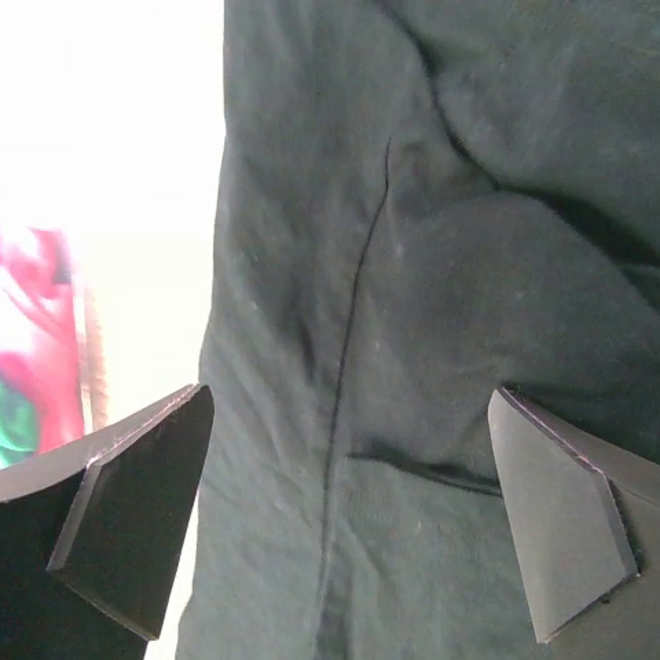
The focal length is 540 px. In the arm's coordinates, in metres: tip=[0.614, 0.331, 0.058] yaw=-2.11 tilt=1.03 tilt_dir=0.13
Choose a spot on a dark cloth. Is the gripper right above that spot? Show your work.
Dark cloth: at (525, 195)
Spot straight below the gripper: (394, 383)
Gap right in the image ≈ 0.040 m
Gap up in the image ≈ 0.052 m
Image right, in the arm's axes = (cos(yaw), sin(yaw)) = (cos(-2.11), sin(-2.11)) = (-0.513, -0.858)
Image up, in the arm's axes = (-sin(yaw), cos(yaw)) = (0.858, -0.513)
Move = gap right × image right + gap up × image up = 0.040 × (-0.513, -0.858) + 0.052 × (0.858, -0.513) = (0.024, -0.061) m
New position = tip + move = (0.614, 0.331) + (0.024, -0.061) = (0.638, 0.270) m
Distance to move = √(0.024² + (-0.061)²) = 0.066 m
Lined up (within 0.02 m)? 0.066 ≥ 0.02, so no
